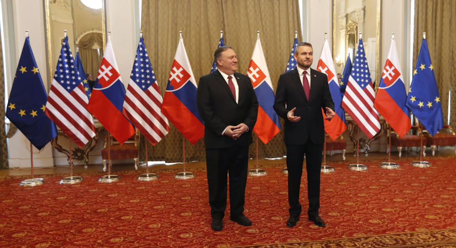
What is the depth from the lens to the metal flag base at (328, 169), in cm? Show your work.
Edge pixels: (320, 169), (335, 169)
Actual size across the line of sight ≈ 24.7 cm
Size in pixels = 335 − 320 = 15 px
Focal length ≈ 360 px
Distance = focal length × actual size ÷ size in pixels = 360 × 24.7 ÷ 15 = 592.8 cm
